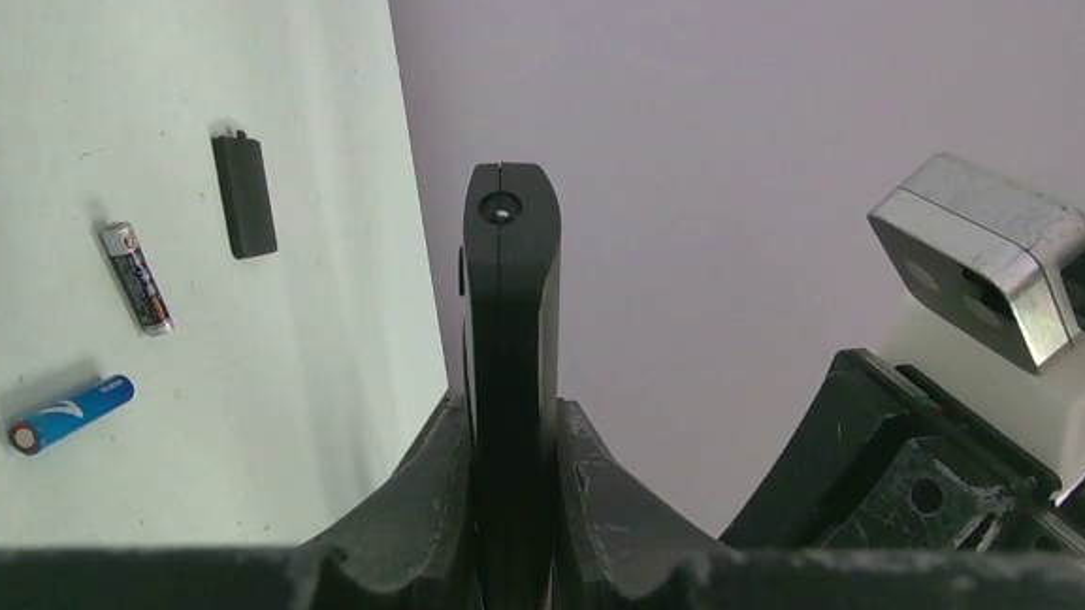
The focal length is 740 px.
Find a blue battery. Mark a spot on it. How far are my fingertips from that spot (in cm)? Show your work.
Where the fingertips would meet: at (516, 389), depth ≈ 14.9 cm
Blue battery: at (61, 418), depth ≈ 21.4 cm
Ahead = object depth - fingertip depth = 21.4 - 14.9 = 6.5 cm
Right of the fingertips ≈ -13.4 cm
Down from the fingertips ≈ 1.7 cm
Straight-line distance = √(ahead² + right² + down²) = √(6.5² + (-13.4)² + 1.7²) = 15.0 cm
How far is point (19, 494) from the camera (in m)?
0.206
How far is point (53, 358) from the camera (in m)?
0.224
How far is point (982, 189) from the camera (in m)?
0.162
